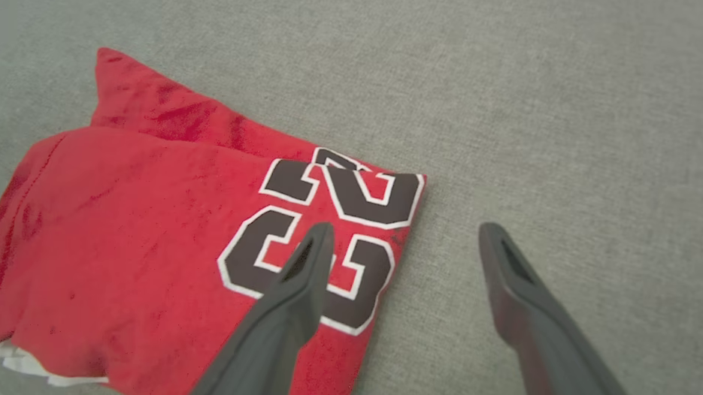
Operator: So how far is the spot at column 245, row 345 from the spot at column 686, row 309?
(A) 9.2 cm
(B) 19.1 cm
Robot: B
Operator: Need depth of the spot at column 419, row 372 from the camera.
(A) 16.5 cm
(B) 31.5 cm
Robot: A
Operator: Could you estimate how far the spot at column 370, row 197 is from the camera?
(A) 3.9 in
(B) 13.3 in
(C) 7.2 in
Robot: C
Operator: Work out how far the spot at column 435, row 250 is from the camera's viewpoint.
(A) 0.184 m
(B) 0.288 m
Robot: A
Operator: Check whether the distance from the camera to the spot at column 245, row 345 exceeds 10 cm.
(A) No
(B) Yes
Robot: A
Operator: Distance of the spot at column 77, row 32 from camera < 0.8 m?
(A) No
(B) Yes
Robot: B
